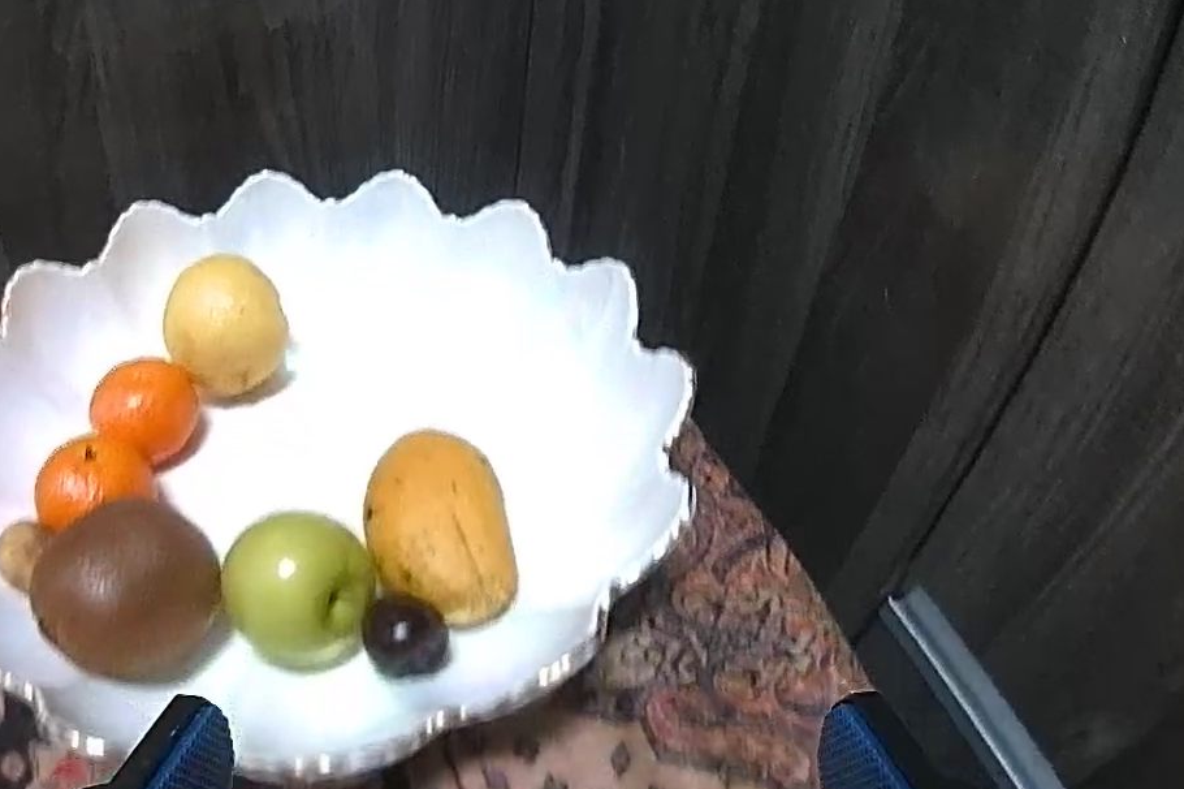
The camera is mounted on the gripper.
Where would the brown fruit at 125,593 land, bottom or top, once the image is given a quarter-turn counterclockwise? Bottom.
Which one could be packed into the other's tight-fitting case, the dark glossy fruit at 400,634 or the green apple? The dark glossy fruit.
